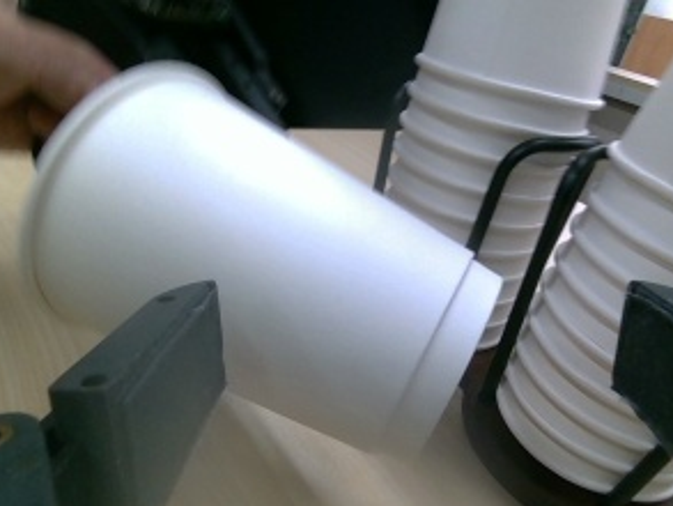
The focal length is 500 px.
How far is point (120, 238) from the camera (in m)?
0.121
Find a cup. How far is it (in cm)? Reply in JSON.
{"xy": [182, 196], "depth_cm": 12.0}
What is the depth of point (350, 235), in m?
0.124
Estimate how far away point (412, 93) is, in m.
0.229
